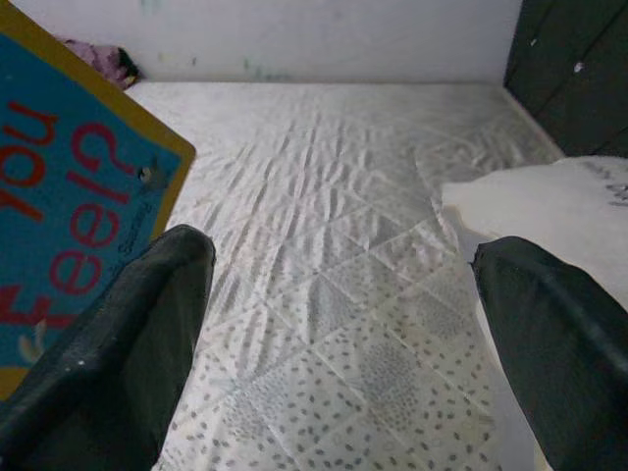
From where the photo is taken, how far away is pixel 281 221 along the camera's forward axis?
0.73 meters

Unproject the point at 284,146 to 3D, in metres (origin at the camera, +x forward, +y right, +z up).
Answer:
(0.981, -0.072, 0.206)

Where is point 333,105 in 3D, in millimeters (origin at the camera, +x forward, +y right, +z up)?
(1191, 59, 373)

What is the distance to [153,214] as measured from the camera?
25.3cm

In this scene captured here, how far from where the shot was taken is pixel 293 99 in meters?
1.24

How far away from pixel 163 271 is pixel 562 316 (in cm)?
7.1

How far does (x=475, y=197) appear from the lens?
61.1cm

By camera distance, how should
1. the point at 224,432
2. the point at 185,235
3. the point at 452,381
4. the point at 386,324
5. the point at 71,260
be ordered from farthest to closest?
the point at 386,324 → the point at 452,381 → the point at 224,432 → the point at 71,260 → the point at 185,235

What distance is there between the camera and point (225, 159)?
0.94 metres

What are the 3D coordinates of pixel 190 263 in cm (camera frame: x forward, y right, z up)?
(8.4, -2.6, -0.7)

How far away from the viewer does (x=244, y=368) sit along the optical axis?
49.4 centimetres

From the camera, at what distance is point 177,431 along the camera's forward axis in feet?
1.42

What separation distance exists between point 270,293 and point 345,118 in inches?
26.67

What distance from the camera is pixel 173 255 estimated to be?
8.0 cm

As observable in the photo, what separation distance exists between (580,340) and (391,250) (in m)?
0.61

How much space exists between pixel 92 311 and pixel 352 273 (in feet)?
1.88

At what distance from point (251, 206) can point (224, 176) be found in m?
0.14

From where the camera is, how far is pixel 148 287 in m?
0.07

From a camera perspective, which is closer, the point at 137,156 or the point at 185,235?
the point at 185,235

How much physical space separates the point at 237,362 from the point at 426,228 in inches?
15.73

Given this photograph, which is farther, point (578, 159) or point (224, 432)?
point (578, 159)

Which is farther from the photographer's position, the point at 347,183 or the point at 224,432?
the point at 347,183

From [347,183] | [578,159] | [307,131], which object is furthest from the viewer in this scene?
[307,131]
